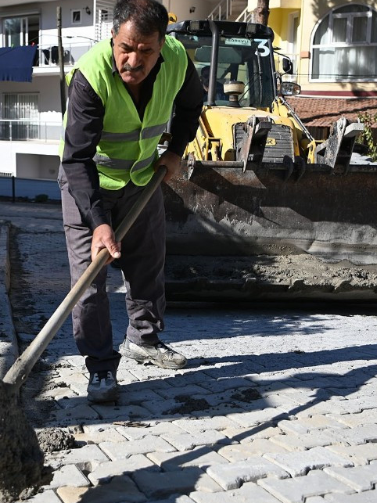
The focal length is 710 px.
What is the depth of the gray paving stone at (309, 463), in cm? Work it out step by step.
Opposite edges: (267, 456), (353, 464)
Real size ~ 35.4 cm
Size in the image = sqrt((353 - 267)**2 + (464 - 456)**2) = 86 px
Distance from the camera = focal length * real size / size in the image = 710 * 35.4 / 86 = 292.3 cm
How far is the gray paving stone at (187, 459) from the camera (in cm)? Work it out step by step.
Opposite edges: (147, 455), (226, 460)
Real size ~ 32.7 cm
Size in the image = sqrt((226 - 147)**2 + (460 - 455)**2) = 79 px
Distance from the camera = focal length * real size / size in the image = 710 * 32.7 / 79 = 293.9 cm
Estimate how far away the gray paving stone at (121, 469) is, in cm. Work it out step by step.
Opposite edges: (87, 477), (147, 458)
Real size ~ 25.3 cm
Size in the image = sqrt((147 - 87)**2 + (477 - 458)**2) = 63 px
Distance from the camera = focal length * real size / size in the image = 710 * 25.3 / 63 = 285.1 cm
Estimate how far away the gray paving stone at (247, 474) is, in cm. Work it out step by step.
Opposite edges: (212, 478), (283, 468)
Real size ~ 28.2 cm
Size in the image = sqrt((283 - 212)**2 + (478 - 468)**2) = 72 px
Distance from the camera = focal length * real size / size in the image = 710 * 28.2 / 72 = 278.1 cm
